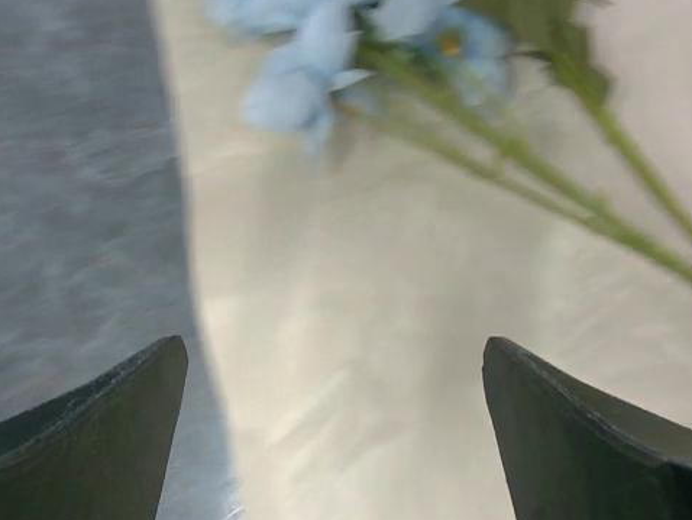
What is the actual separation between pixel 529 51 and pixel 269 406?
209 mm

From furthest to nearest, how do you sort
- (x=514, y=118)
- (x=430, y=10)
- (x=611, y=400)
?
(x=514, y=118) → (x=430, y=10) → (x=611, y=400)

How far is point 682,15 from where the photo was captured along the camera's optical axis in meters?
0.27

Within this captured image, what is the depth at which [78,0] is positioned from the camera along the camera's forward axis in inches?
13.36

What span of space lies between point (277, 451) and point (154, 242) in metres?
0.13

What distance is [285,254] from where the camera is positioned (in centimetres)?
29.3

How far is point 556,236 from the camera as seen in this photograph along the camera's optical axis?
0.874 ft

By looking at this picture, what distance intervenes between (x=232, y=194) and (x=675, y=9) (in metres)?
0.23

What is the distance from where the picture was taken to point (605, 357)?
0.26 m

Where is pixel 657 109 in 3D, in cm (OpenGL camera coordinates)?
(14.5, 7.0, -26.3)

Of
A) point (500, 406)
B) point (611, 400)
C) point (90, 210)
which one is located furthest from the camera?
point (90, 210)

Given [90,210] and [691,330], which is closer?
[691,330]

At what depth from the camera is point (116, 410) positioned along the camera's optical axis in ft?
0.34

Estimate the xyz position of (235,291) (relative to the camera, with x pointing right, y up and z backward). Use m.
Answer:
(-0.058, -0.017, -0.297)

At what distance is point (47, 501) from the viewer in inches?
3.10

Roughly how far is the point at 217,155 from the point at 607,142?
0.645ft

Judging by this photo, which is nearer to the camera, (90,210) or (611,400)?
(611,400)

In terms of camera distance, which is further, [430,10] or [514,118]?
[514,118]

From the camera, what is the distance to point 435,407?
10.67 inches

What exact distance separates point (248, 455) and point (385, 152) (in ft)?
0.56

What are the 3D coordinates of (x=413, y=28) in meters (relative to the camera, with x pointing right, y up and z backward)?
(0.030, 0.101, -0.249)

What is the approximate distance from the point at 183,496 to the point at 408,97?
23.5 centimetres

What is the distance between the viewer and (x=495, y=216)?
0.27m
